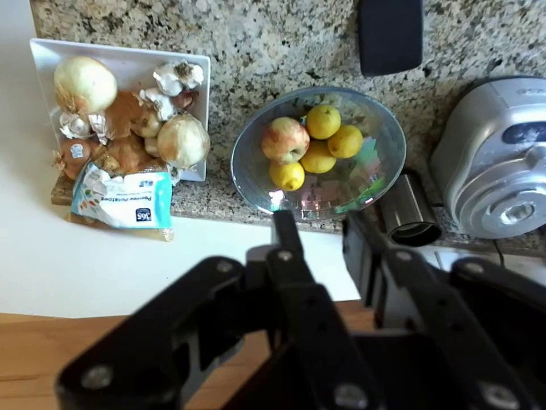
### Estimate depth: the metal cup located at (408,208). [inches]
32.5 inches.

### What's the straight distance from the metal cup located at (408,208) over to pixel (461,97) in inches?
8.7 inches.

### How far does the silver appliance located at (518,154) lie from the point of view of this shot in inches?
26.7 inches.

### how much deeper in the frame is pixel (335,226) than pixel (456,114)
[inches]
4.7 inches.

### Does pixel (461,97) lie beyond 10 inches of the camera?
Yep.

